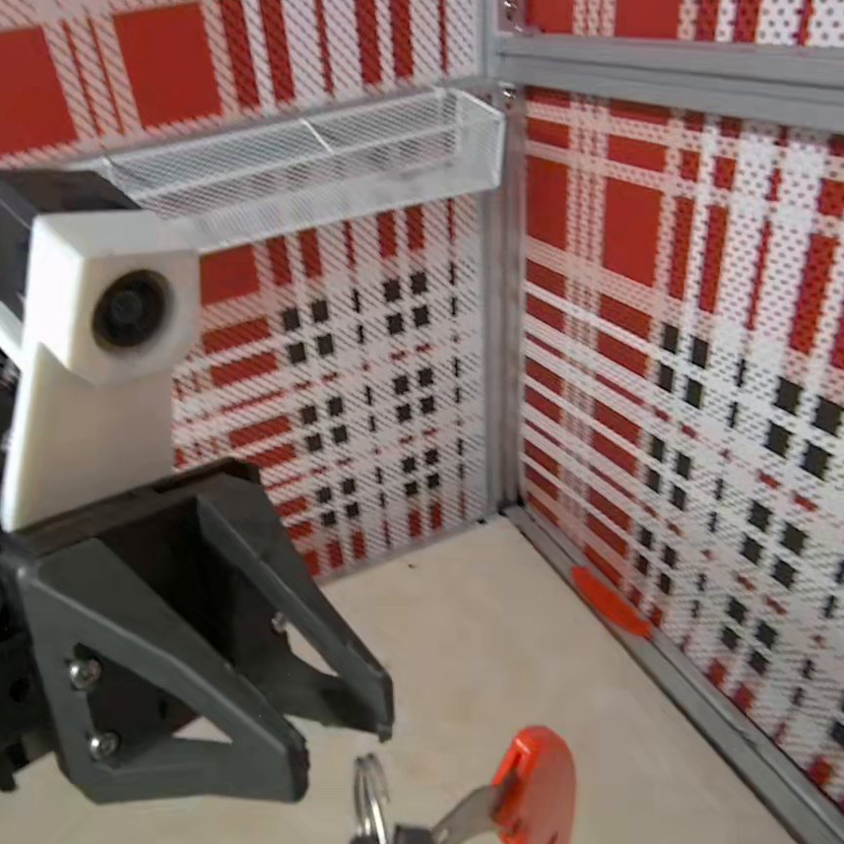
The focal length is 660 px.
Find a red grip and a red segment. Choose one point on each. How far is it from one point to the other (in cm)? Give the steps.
Red grip: at (537, 767), depth ≈ 14.5 cm
Red segment: at (162, 37), depth ≈ 50.6 cm
Difference in the image plane ≈ 44.2 cm
Depth difference = 50.6 - 14.5 = 36.1 cm
Total distance = sqrt(difference in the image plane^2 + depth difference^2) = sqrt(44.2^2 + 36.1^2) = 57.1 cm
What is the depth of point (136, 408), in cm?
18.4
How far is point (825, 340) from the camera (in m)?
0.420
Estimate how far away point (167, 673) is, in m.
0.155
